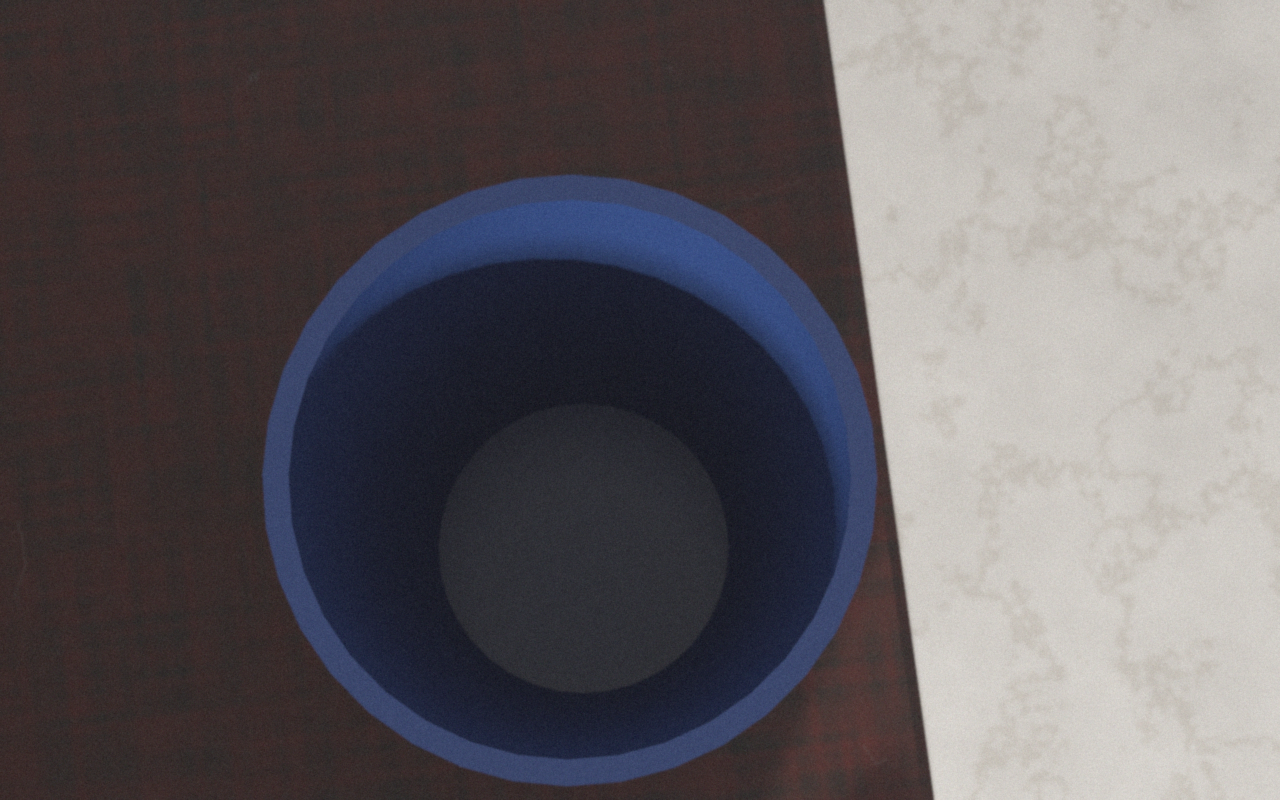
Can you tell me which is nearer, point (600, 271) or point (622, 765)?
point (622, 765)

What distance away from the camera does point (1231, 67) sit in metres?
1.397

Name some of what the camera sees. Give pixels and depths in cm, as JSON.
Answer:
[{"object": "cup", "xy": [569, 480], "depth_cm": 43.3}]

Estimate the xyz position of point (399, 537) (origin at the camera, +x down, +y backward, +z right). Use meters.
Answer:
(0.019, -0.399, -0.034)

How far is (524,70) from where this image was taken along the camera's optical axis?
1.463 feet

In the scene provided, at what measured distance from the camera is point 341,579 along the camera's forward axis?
0.350 metres

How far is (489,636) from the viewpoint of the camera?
430 mm

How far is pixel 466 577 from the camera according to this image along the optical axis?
431 mm

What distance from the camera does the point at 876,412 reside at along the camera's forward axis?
0.440 m

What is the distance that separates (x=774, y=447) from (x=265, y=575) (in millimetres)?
96

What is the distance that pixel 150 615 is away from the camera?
1.425 ft

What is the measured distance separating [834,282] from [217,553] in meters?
0.103

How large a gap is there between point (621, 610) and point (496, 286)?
3.24 inches

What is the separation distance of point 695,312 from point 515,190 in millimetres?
41

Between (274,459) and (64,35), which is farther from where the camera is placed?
(64,35)

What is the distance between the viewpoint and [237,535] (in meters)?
0.436

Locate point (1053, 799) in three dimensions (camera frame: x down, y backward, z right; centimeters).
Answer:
(18.9, -135.0, 19.5)

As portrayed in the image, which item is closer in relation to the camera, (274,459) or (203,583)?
(274,459)
